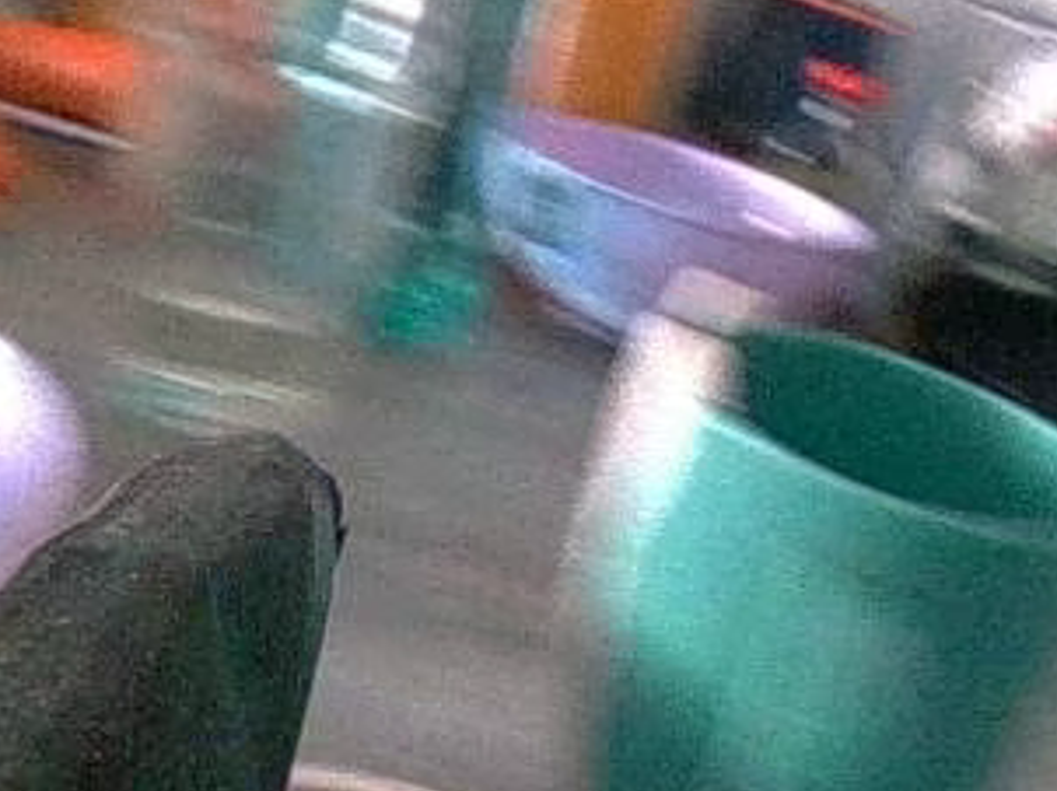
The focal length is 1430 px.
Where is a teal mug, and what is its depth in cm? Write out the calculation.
Pixel: (873, 544)
Opposite edges: (641, 529), (994, 757)
Span in the image = √((994 - 641)² + (757 - 529)²) = 420 px
Actual span ≈ 6.1 cm
Depth = focal length · actual span / span in the image = 1430 · 6.1 / 420 = 20.8 cm
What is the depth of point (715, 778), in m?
0.209
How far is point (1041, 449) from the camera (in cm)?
25.2
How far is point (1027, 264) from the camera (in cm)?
58.7
